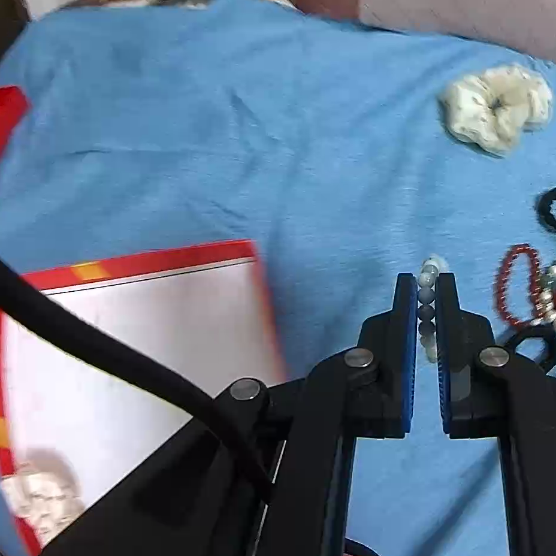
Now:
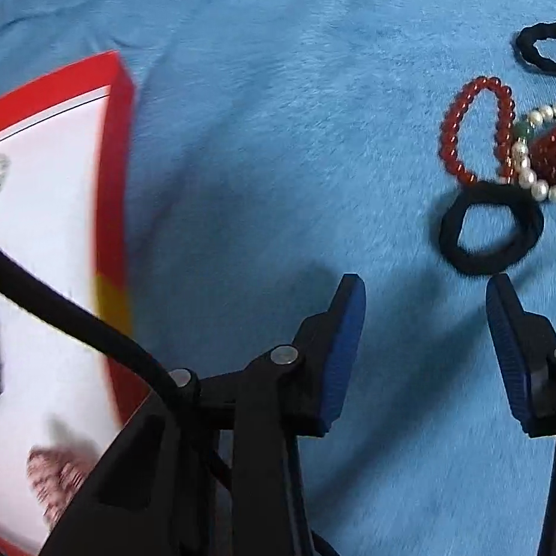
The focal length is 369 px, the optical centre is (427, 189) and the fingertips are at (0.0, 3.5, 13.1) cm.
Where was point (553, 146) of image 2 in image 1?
out of view
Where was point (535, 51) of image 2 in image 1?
[552, 217]
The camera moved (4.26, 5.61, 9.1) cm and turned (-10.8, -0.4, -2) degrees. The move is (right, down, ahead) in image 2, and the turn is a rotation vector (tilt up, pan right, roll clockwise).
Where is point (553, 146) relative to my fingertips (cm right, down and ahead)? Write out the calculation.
In image 1: out of view, so can't triangulate
Depth by eye ≈ 18.0 cm
Right of the camera ≈ 6.5 cm
Down from the camera ≈ -2.2 cm
Offset = (right, down, depth) - fingertips = (6.5, -2.2, 18.0) - (0.0, 3.5, 13.1) = (6.5, -5.7, 4.9) cm
Between the fingers? no
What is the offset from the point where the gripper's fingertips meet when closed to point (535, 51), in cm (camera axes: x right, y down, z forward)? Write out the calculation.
In image 1: (552, 217)
Lens distortion: too large to triangulate
Depth by eye ≈ 21.3 cm
Right of the camera ≈ 6.8 cm
Down from the camera ≈ -8.7 cm
Offset = (right, down, depth) - fingertips = (6.8, -8.7, 21.3) - (0.0, 3.5, 13.1) = (6.8, -12.2, 8.2) cm
Between the fingers? no
